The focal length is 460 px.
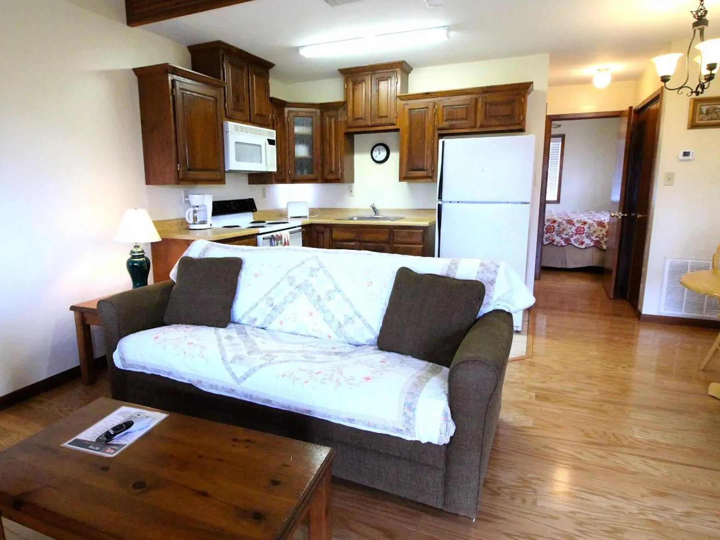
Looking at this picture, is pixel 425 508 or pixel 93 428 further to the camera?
pixel 425 508

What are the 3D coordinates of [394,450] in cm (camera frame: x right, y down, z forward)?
(12, 65, 168)

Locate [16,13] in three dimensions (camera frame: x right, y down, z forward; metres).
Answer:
(-1.90, -1.42, 2.37)

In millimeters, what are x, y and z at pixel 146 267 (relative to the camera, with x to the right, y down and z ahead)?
(-1397, -14, 2874)

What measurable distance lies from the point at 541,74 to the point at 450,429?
154 inches

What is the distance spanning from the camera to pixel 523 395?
274 centimetres

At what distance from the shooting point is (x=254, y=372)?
187 cm

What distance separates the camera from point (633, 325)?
4208 millimetres

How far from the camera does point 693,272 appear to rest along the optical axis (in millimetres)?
2916

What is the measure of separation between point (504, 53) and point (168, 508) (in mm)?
4478

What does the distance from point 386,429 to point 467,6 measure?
2.82 meters

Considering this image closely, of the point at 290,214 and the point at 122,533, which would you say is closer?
the point at 122,533

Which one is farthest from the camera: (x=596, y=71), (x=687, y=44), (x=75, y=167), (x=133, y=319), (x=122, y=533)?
(x=596, y=71)

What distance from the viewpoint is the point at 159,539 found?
39.3 inches

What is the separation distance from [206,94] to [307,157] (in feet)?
5.12

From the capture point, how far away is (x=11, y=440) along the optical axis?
6.96ft

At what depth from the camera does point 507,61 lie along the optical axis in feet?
14.7

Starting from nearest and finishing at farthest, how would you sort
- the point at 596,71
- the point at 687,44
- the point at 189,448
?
the point at 189,448 → the point at 687,44 → the point at 596,71

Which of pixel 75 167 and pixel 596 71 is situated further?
pixel 596 71

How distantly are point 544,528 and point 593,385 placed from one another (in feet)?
4.73

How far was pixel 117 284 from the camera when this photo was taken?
3149mm

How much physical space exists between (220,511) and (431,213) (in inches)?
165

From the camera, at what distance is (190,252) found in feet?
8.95
